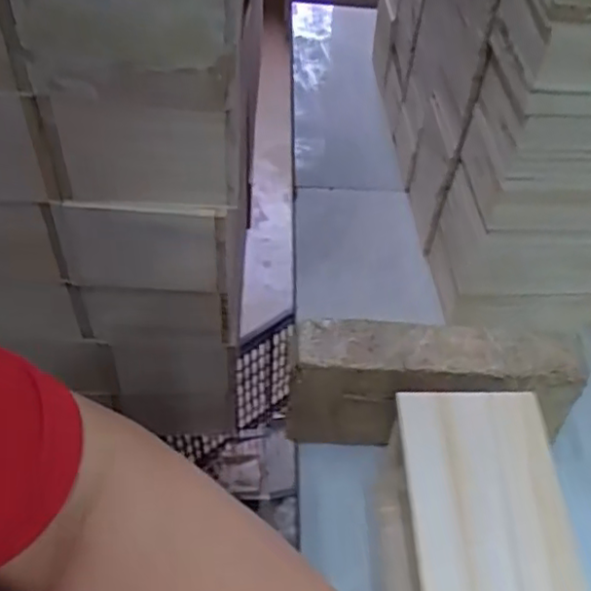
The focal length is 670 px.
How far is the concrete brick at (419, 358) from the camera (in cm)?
49.5
